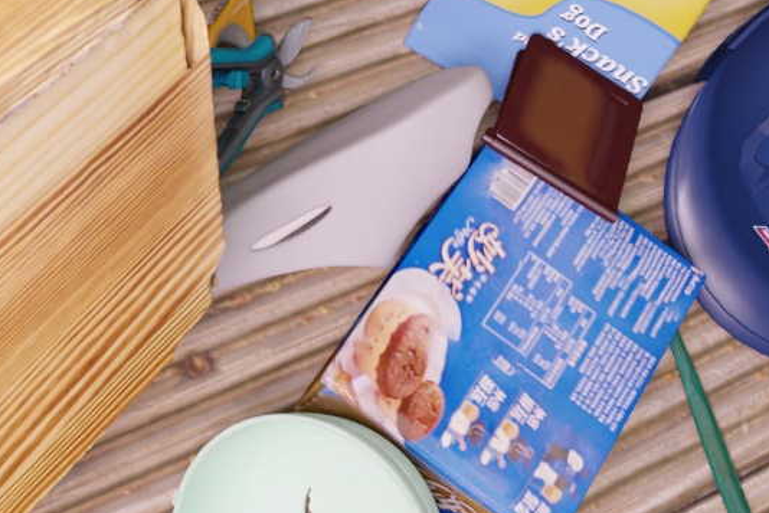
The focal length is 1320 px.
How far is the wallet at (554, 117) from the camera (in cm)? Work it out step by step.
Edge pixels: (532, 35), (611, 221)
Real size ≈ 12.2 cm
Size in the image = √((611 − 532)² + (221 − 35)²) = 202 px
Depth = focal length × real size / size in the image = 1320 × 12.2 / 202 = 79.7 cm
